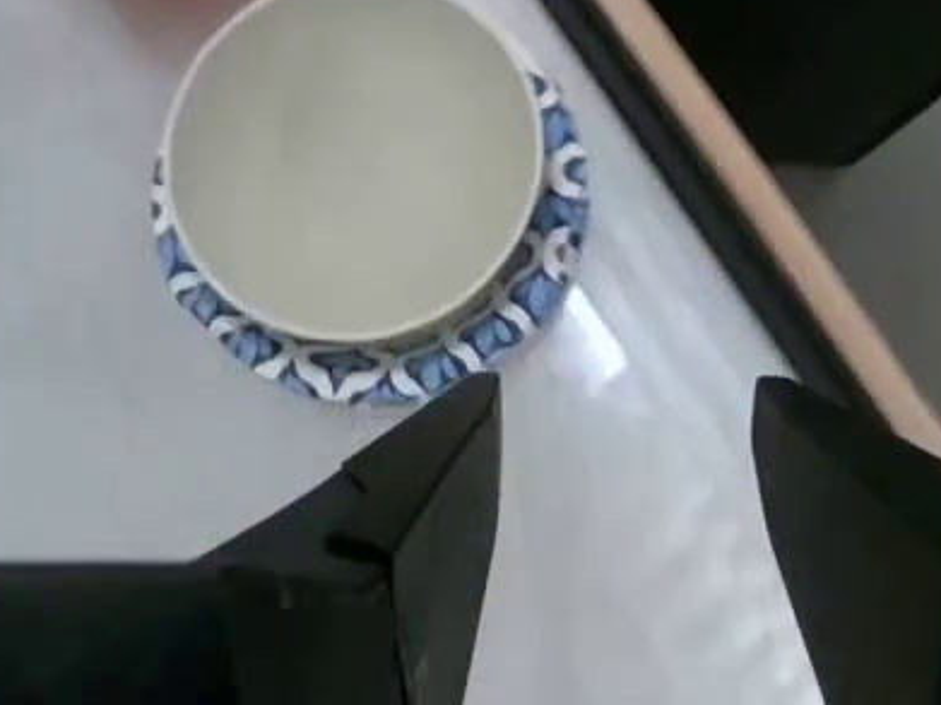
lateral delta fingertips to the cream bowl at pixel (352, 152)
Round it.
Approximately 11 centimetres to the left.
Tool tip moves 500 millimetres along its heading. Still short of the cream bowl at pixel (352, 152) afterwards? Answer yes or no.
no
